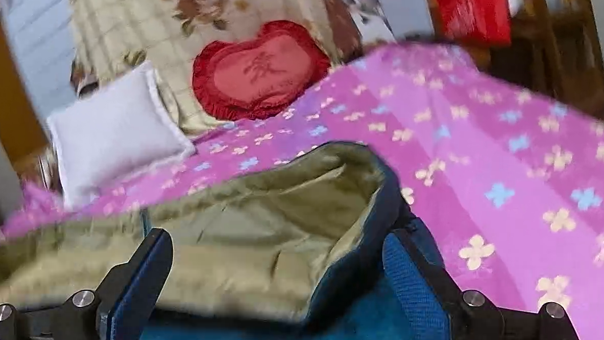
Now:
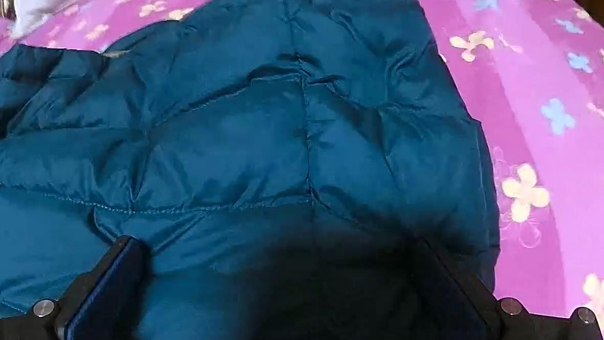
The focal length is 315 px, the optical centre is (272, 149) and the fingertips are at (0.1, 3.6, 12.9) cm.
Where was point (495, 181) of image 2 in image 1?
[453, 252]
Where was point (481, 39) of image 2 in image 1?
[437, 165]
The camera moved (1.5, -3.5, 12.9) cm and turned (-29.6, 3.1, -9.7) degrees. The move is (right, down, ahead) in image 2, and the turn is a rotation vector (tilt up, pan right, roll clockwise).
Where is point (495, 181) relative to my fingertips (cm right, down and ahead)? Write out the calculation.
Match in image 1: (453, 252)
Lens distortion: too large to triangulate
Depth by eye ≈ 15.8 cm
Right of the camera ≈ 13.7 cm
Down from the camera ≈ 2.0 cm
Offset = (right, down, depth) - fingertips = (13.7, 2.0, 15.8) - (0.1, 3.6, 12.9) = (13.6, -1.6, 2.9) cm
Between the fingers? no
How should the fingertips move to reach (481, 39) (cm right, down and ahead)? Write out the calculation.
Match in image 1: (437, 165)
Lens distortion: too large to triangulate
Depth by eye ≈ 24.0 cm
Right of the camera ≈ 20.0 cm
Down from the camera ≈ -10.5 cm
Offset = (right, down, depth) - fingertips = (20.0, -10.5, 24.0) - (0.1, 3.6, 12.9) = (19.9, -14.1, 11.1) cm
Between the fingers? no
